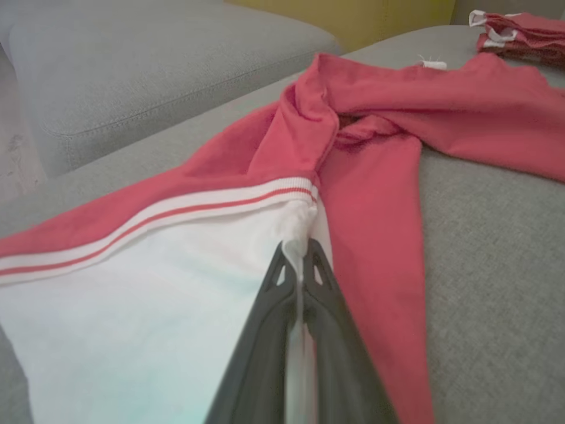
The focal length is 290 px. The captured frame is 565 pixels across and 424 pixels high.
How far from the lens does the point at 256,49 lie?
493mm

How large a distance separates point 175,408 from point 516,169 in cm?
21.6

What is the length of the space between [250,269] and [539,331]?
0.12 metres

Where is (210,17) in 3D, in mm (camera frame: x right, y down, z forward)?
(-144, -391, 596)

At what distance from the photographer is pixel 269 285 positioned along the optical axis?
83 millimetres

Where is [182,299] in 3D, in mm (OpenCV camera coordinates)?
(-42, 37, 122)

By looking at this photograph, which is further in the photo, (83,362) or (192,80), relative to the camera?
(192,80)

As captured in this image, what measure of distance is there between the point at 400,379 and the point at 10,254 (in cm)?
19.1

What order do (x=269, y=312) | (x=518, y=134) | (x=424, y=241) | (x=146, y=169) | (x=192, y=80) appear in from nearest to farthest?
1. (x=269, y=312)
2. (x=424, y=241)
3. (x=518, y=134)
4. (x=146, y=169)
5. (x=192, y=80)

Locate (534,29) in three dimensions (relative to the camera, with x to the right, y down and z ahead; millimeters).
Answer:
(251, -184, 269)

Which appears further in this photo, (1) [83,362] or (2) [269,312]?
(1) [83,362]

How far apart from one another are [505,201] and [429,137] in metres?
0.06

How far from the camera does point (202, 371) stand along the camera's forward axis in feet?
0.33

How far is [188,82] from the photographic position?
0.44 m

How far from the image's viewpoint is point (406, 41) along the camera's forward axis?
396 millimetres

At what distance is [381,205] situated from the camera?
0.470 feet

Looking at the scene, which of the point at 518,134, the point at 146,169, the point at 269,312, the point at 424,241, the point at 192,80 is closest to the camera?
the point at 269,312

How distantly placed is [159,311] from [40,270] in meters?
0.07

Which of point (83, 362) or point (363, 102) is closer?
point (83, 362)

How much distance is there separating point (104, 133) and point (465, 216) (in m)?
0.42

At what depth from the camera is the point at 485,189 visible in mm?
159

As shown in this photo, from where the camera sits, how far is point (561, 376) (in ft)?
0.31

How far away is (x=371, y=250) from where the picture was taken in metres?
0.13
